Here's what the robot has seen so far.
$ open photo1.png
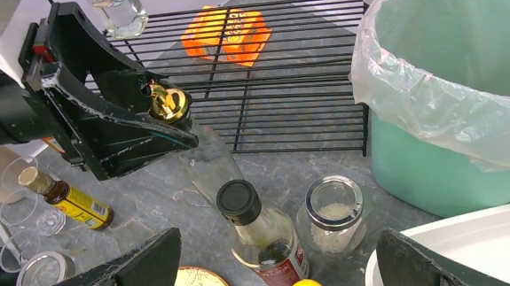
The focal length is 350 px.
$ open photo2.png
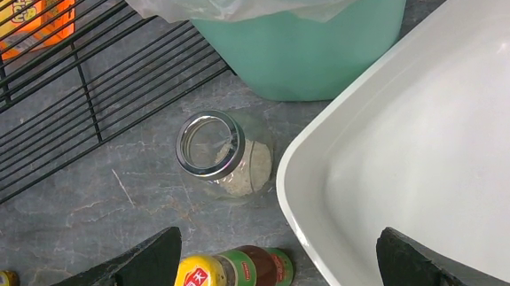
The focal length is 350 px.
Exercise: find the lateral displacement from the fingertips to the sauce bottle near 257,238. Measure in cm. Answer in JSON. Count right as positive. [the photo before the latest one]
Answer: {"right_cm": -1.8}
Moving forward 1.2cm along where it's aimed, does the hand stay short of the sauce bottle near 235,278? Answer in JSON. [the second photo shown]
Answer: {"estimate": true}
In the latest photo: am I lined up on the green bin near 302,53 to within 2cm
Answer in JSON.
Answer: {"estimate": false}
